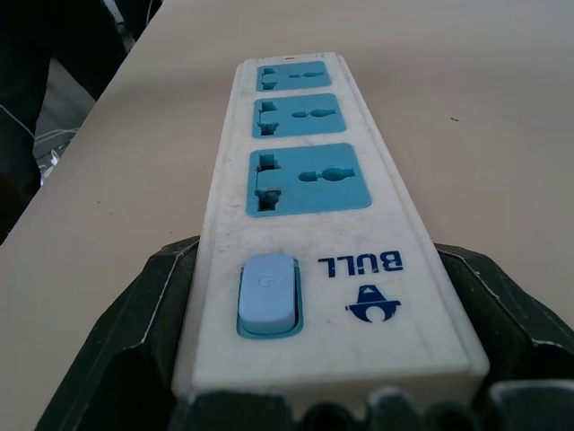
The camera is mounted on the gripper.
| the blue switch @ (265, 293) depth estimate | 6.8 cm. |
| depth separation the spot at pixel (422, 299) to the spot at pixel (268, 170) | 3.8 cm. |
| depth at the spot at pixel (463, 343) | 6.3 cm. |
